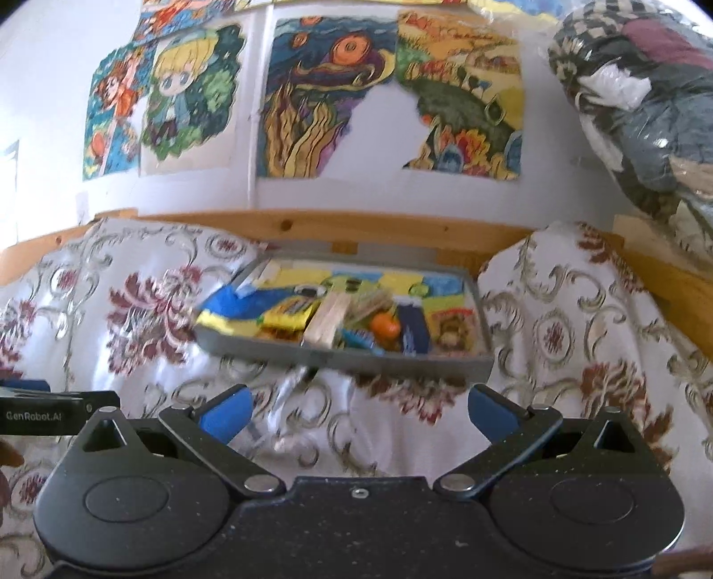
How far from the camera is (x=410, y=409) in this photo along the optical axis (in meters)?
0.306

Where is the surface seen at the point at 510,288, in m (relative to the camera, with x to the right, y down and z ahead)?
(0.206, -0.026, 0.428)

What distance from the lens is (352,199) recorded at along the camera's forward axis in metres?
0.623

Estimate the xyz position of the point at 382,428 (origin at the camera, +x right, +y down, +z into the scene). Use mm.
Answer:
(20, 115, 302)

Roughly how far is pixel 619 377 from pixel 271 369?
0.376m

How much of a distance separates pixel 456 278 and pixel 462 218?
0.496ft

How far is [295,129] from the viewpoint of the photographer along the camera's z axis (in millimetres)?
579

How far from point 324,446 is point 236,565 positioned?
26.7 centimetres

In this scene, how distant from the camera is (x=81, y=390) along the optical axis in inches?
10.35

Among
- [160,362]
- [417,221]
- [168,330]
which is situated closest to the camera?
[160,362]

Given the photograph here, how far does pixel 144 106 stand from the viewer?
1.841ft

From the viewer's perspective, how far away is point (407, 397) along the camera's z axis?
0.317m

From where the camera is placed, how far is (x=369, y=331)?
0.395m

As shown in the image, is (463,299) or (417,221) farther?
(417,221)

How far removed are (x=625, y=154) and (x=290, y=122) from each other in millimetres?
603

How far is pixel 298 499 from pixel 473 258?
0.575 meters

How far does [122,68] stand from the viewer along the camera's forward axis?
0.523 meters

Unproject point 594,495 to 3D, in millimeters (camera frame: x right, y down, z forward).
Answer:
(44, 35, 43)

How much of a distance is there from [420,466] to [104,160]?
3.108ft

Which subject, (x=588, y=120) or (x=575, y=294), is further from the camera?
(x=588, y=120)

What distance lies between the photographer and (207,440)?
69 mm

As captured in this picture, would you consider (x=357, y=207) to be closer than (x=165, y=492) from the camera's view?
No

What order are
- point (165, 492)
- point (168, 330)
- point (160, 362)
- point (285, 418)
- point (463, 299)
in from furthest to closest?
1. point (463, 299)
2. point (168, 330)
3. point (160, 362)
4. point (285, 418)
5. point (165, 492)
